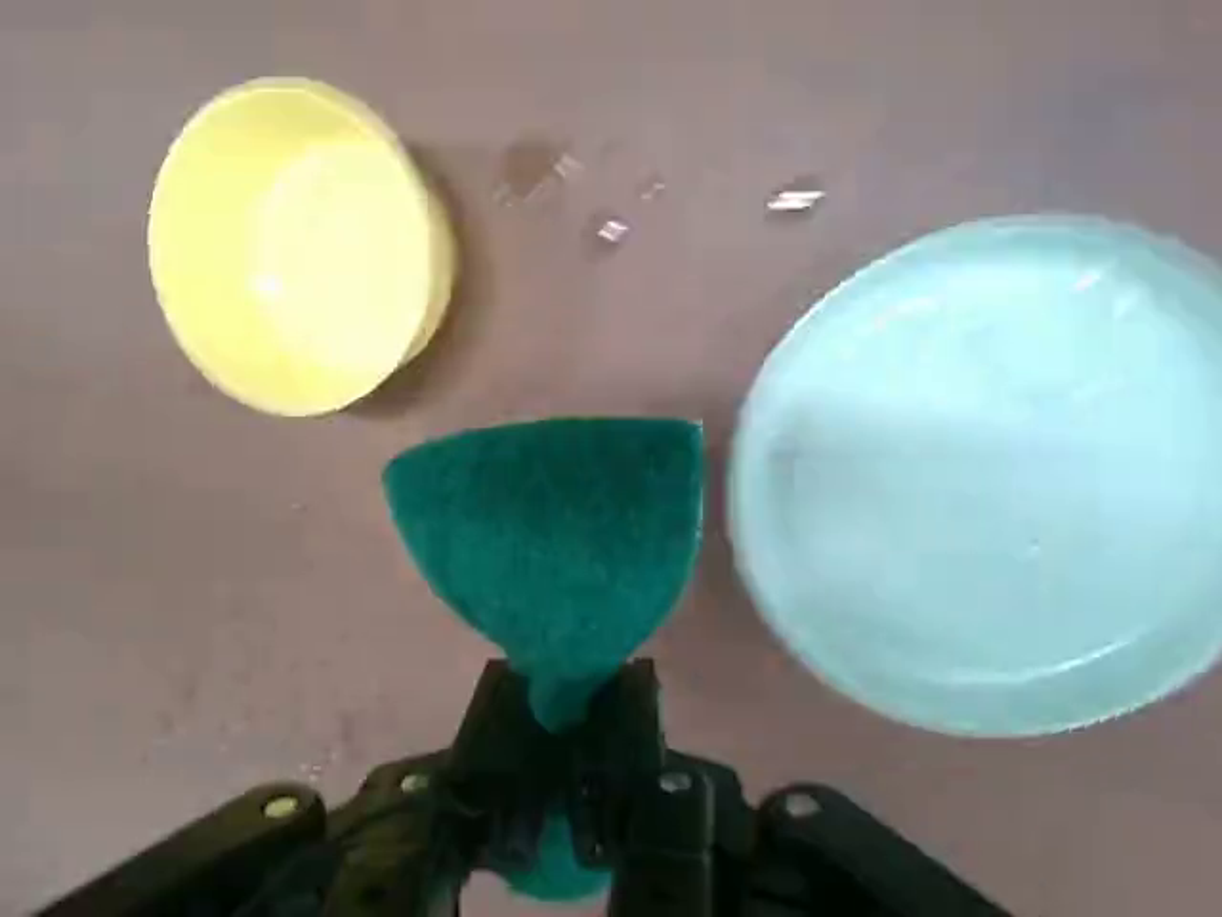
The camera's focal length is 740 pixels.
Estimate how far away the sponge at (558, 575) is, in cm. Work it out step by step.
Actual size ≈ 4.6 cm
Edge pixels: (422, 575), (690, 575)
Size in the image = 690 - 422 = 268 px
Depth = focal length * actual size / size in the image = 740 * 4.6 / 268 = 12.7 cm
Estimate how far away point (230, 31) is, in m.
0.306
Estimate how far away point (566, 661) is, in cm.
12.6
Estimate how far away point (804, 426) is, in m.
0.281
